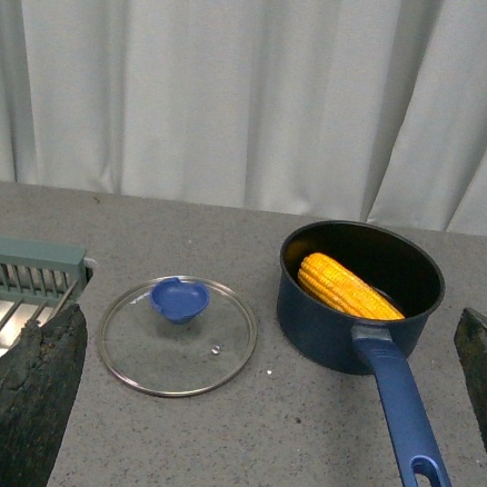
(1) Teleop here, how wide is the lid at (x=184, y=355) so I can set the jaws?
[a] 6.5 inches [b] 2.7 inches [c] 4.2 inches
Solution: [a] 6.5 inches
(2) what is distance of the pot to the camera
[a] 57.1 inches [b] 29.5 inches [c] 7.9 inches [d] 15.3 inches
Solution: [d] 15.3 inches
